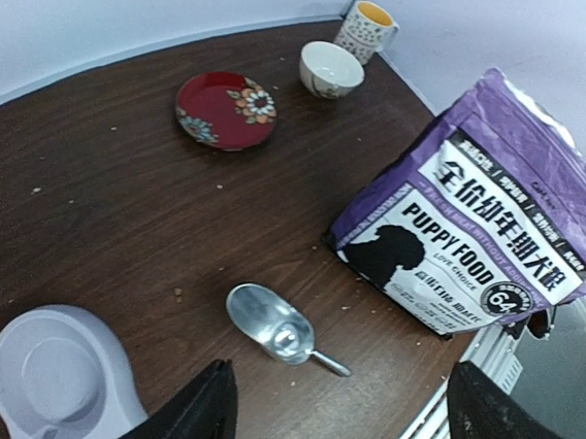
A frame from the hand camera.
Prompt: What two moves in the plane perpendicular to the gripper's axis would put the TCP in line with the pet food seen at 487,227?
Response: 14.4 cm right / 7.0 cm down.

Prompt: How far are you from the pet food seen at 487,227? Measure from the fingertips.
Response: 27.5 cm.

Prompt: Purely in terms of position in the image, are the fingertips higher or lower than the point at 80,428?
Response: Higher.

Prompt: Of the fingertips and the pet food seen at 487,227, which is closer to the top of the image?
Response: The pet food seen at 487,227.

